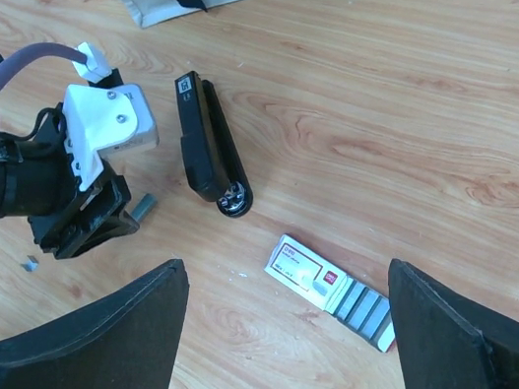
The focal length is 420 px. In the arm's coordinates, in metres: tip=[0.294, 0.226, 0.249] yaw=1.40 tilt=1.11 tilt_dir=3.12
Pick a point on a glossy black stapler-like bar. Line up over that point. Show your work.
Glossy black stapler-like bar: pixel (217, 179)
Spot straight below the gripper: (361, 294)
Error right in the picture ≈ -0.110 m
Error up in the picture ≈ 0.096 m
Picture right, in the arm's axes = (cos(yaw), sin(yaw)) = (cos(1.40), sin(1.40)) = (0.170, 0.985)
Picture up, in the arm's axes = (-sin(yaw), cos(yaw)) = (-0.985, 0.170)
Move = error right * picture right + error up * picture up = -0.110 * (0.170, 0.985) + 0.096 * (-0.985, 0.170) = (-0.113, -0.092) m
New position = tip + move = (0.294, 0.226) + (-0.113, -0.092) = (0.181, 0.134) m
Length of the move = sqrt((-0.113)^2 + (-0.092)^2) = 0.146 m
Lined up to begin with (within 0.02 m)? 0.146 >= 0.02, so no
